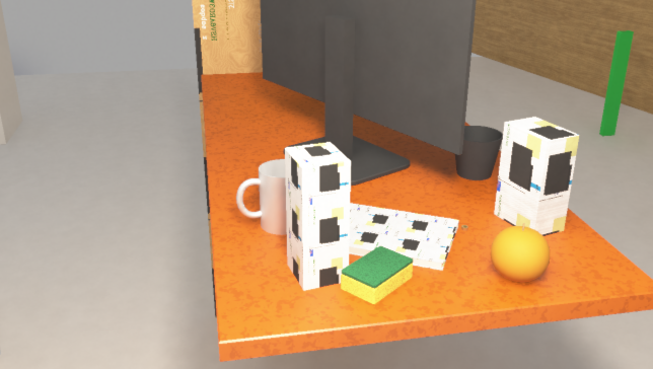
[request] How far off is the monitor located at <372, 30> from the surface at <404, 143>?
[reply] Approx. 31.7 centimetres.
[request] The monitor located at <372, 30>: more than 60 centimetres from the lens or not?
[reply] Yes.
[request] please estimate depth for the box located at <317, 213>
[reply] Approx. 84.4 centimetres.
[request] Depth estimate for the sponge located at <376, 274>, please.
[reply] Approx. 86.5 centimetres.
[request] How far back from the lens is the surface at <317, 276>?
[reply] Approx. 88.2 centimetres.
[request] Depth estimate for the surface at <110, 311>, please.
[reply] Approx. 226.6 centimetres.
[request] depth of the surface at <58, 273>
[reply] Approx. 248.8 centimetres.
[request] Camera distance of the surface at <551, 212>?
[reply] Approx. 100.9 centimetres.
